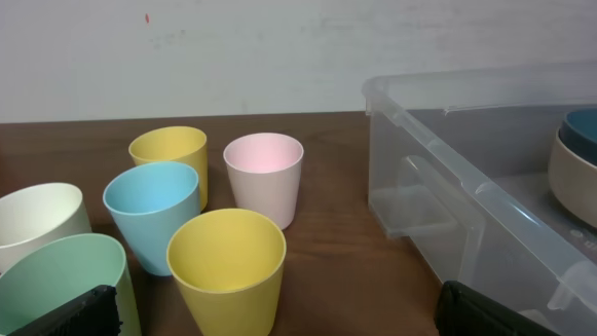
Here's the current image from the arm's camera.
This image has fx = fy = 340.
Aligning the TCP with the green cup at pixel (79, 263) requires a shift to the left.
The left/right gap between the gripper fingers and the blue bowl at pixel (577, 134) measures 26.7 centimeters right.
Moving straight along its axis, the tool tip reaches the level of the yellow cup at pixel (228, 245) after 13.5 centimeters.
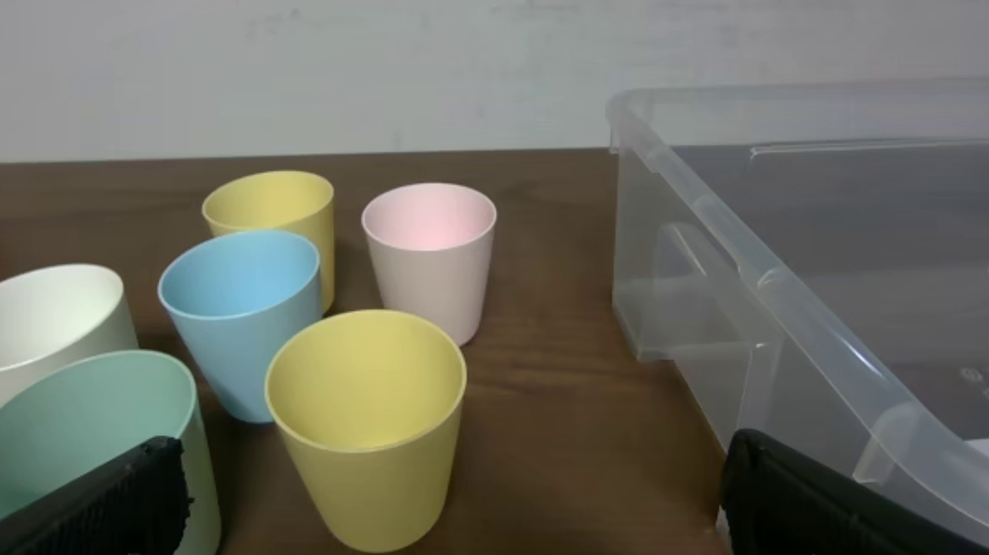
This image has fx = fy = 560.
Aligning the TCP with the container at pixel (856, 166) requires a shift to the right.
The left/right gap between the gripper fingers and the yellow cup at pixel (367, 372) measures 3.3 centimeters left.
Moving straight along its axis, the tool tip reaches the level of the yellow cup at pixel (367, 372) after 13.4 centimeters.
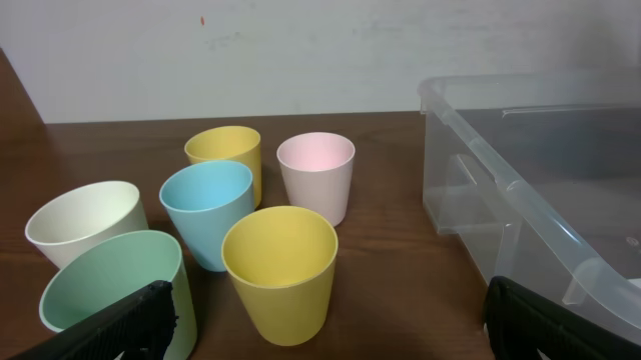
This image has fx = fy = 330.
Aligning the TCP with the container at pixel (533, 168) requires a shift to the right.
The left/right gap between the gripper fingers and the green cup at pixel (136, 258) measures 13.3 centimeters left.
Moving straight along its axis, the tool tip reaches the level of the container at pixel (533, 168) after 28.6 centimeters.
